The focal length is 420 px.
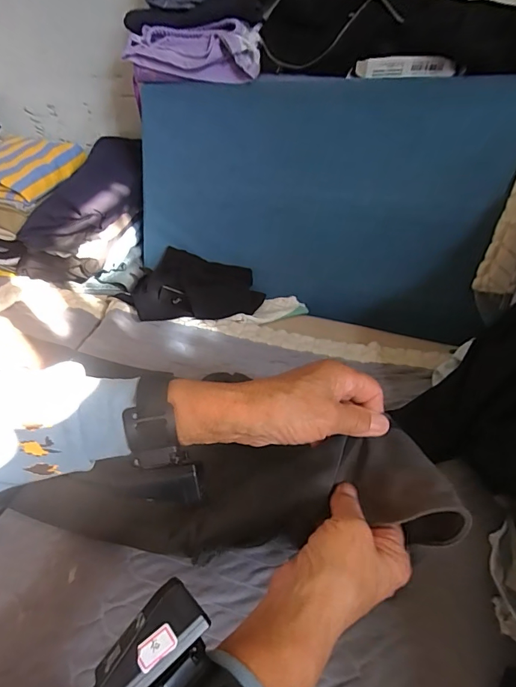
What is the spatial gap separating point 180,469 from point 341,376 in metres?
0.139

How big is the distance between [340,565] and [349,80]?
64.8 cm

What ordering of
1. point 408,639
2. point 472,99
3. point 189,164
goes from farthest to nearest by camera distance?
point 189,164, point 472,99, point 408,639

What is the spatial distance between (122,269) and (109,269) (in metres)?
0.030

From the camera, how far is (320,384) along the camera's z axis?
1.012 feet

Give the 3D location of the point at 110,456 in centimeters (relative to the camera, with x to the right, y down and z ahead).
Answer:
(-11.7, 8.9, 30.3)

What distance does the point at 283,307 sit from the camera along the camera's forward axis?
74.3 cm

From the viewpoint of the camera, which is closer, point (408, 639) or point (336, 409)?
point (336, 409)

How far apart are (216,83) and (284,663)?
28.57 inches

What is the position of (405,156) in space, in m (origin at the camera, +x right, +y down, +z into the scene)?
(0.193, -0.257, 0.649)

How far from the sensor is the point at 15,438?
0.255 m

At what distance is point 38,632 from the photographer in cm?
31.4

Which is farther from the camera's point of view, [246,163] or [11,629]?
[246,163]

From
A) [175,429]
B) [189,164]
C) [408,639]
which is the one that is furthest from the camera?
[189,164]

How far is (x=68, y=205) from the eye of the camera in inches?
28.56

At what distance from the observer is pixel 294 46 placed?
69.4 cm

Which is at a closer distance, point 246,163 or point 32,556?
point 32,556

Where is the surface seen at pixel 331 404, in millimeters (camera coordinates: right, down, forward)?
(46, 45, 304)

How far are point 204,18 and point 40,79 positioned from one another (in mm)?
461

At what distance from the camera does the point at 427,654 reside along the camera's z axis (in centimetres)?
34.9

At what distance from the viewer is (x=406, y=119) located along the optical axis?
2.104 feet

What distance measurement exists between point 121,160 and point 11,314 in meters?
0.372

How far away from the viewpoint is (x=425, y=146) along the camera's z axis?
0.640 metres
